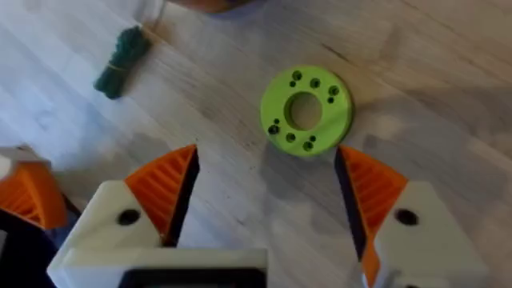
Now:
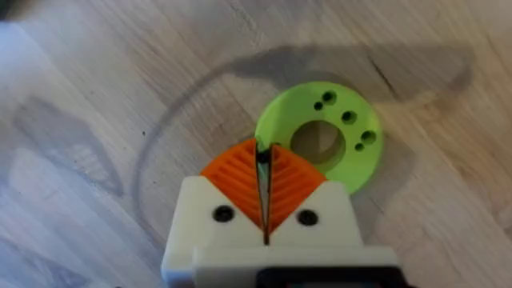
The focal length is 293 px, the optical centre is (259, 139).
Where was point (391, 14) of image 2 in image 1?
[327, 11]
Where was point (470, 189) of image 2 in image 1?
[439, 115]
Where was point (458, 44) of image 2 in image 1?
[381, 12]
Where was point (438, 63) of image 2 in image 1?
[371, 30]
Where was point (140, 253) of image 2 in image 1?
[209, 228]
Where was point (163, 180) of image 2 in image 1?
[214, 169]
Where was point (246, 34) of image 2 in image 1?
[242, 57]
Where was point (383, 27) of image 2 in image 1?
[324, 21]
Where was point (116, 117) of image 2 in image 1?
[180, 134]
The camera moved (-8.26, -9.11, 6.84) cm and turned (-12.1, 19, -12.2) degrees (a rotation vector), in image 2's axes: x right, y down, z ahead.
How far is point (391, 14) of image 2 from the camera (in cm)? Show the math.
Match in image 1: (327, 11)
Lens distortion: small
With the camera's turn undone = (327, 11) rotated by (12.1, -19, 12.2) degrees = (266, -55)
Parallax in x = 266 - 391 = -125 px
Pixels from centre = 266 - 259 = 7 px
Depth = (focal length * move right - pixels from centre * move ahead) / parallax = (293 * (-8.26) - 7 * 6.84) / (-125) = (-2420.18 - 47.88) / (-125) = -2468.06 / (-125) = 19.7 cm
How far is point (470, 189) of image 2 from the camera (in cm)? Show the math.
Match in image 1: (439, 115)
Lens distortion: small
With the camera's turn undone = (439, 115) rotated by (12.1, -19, 12.2) degrees = (334, 84)
Parallax in x = 334 - 470 = -136 px
Pixels from centre = 334 - 259 = 75 px
Depth = (focal length * move right - pixels from centre * move ahead) / parallax = (293 * (-8.26) - 75 * 6.84) / (-136) = (-2420.18 - 513) / (-136) = -2933.18 / (-136) = 21.6 cm
